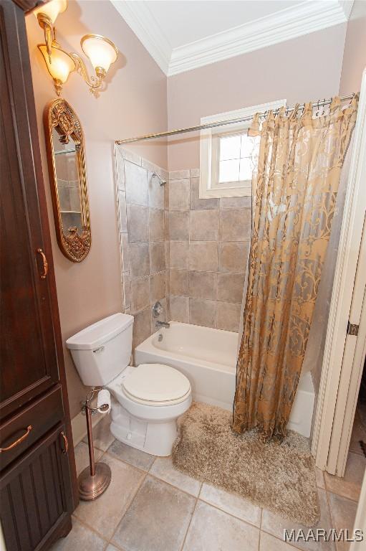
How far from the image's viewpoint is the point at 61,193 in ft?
3.90

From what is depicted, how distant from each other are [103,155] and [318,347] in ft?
6.06

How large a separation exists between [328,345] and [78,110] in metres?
1.90

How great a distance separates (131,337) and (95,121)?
1408mm

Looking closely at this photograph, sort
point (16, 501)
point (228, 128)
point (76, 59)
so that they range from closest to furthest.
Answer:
1. point (16, 501)
2. point (76, 59)
3. point (228, 128)

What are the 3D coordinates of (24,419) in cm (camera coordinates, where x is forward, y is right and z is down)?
(74, -52, 47)

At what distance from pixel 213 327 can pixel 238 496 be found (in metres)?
1.31

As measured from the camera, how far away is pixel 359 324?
3.64 ft

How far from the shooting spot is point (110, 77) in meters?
1.45

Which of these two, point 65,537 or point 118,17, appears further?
point 118,17

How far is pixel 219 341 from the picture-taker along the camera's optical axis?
89.4 inches

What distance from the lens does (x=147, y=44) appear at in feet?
5.69

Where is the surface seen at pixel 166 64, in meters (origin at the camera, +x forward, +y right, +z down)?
(1.99, -0.15, -1.87)

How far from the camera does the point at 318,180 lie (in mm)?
1180

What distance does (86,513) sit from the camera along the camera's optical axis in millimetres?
1102

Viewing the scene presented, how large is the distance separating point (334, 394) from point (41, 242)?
1571 mm

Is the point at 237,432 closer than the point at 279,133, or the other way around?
the point at 279,133

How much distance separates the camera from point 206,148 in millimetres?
2055

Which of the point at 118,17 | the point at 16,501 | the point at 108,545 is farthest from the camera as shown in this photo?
the point at 118,17

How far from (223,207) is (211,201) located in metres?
0.13

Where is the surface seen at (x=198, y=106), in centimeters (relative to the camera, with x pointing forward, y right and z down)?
(203, 14, -153)

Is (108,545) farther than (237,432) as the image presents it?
No

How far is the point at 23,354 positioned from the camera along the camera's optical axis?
2.42 ft
